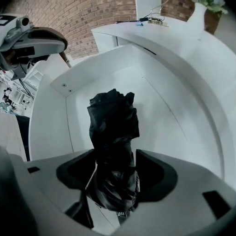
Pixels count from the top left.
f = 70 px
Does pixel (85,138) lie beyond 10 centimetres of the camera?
yes

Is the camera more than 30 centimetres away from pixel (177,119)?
no

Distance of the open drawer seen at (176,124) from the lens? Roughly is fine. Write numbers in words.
fourteen centimetres

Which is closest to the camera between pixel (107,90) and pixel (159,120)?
pixel (159,120)

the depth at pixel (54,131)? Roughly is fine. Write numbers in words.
fourteen centimetres

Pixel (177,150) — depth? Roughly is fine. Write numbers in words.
twelve centimetres

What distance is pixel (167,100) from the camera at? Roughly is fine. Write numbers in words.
fifteen centimetres

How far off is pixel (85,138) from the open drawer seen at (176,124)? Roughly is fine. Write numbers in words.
twenty-three centimetres

